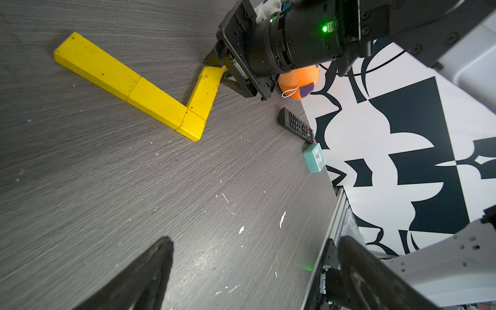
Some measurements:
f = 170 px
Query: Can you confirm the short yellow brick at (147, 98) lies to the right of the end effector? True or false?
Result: false
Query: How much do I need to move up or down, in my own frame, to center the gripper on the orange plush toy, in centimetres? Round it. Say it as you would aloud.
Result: up four centimetres
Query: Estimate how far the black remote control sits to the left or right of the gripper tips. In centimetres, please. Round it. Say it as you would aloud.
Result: right nine centimetres
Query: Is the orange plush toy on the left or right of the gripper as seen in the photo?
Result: right
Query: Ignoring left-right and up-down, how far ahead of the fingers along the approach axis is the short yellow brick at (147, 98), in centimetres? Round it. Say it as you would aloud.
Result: fourteen centimetres
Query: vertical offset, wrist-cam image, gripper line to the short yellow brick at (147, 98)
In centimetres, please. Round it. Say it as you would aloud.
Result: up five centimetres
